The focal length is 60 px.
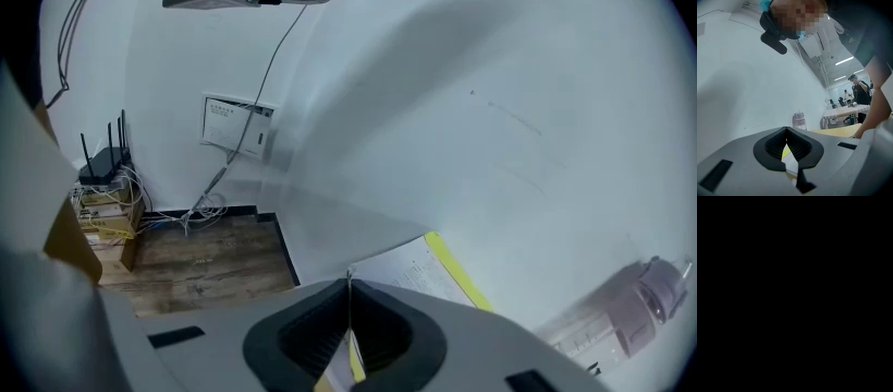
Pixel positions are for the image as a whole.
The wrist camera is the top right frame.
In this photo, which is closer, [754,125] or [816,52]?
[754,125]

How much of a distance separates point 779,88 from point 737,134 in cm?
43.2

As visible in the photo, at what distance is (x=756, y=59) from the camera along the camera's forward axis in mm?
352

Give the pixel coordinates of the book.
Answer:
[791,164]

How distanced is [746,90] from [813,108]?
1029 mm

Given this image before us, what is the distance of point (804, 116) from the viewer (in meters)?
0.709

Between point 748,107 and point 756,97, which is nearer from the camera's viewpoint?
point 748,107

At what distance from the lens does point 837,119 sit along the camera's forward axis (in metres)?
2.212

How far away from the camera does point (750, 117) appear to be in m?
0.241

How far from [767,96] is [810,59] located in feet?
10.632

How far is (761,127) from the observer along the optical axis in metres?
0.273

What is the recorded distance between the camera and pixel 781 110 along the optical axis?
428 mm

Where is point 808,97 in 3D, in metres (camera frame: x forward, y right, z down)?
(0.994, 0.227, -0.016)

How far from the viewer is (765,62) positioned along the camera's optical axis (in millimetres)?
424

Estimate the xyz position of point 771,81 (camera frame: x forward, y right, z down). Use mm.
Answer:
(431, -185, -140)

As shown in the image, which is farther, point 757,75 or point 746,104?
point 757,75

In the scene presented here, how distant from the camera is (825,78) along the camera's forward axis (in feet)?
13.643

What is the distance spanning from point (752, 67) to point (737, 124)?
37.6 cm
